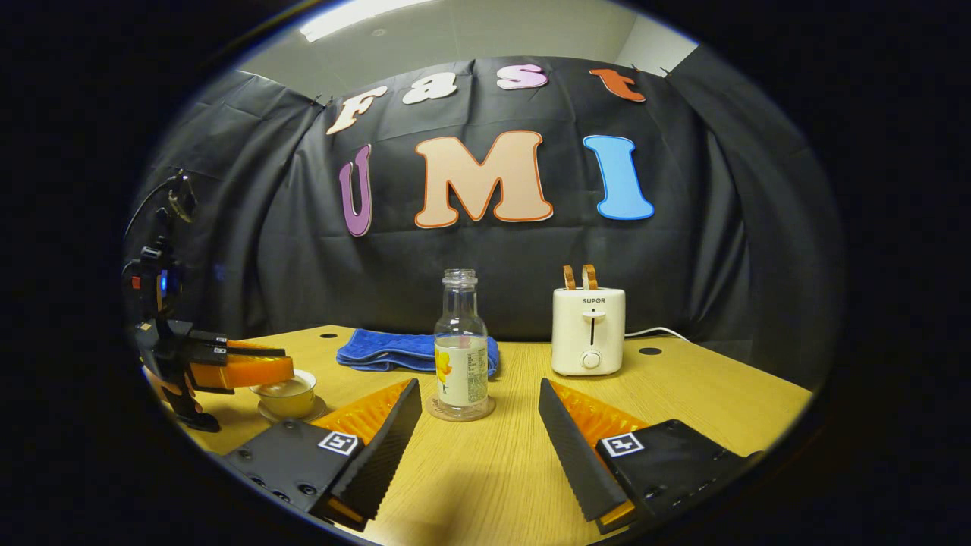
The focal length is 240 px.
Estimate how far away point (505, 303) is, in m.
0.607
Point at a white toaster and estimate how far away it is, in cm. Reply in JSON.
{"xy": [588, 309], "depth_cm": 34.3}
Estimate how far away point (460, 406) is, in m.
0.240
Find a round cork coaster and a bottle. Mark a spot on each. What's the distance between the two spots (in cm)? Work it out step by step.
Round cork coaster: at (433, 406), depth ≈ 27.0 cm
Bottle: at (460, 327), depth ≈ 24.9 cm
Offset in the image plane ≈ 13.5 cm
Depth offset = 27.0 - 24.9 = 2.1 cm
Straight-line distance = √(offset in the image plane² + depth offset²) = √(13.5² + 2.1²) = 13.7 cm
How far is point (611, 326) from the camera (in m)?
0.332
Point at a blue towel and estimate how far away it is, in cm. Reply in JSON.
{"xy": [375, 351], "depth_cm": 39.4}
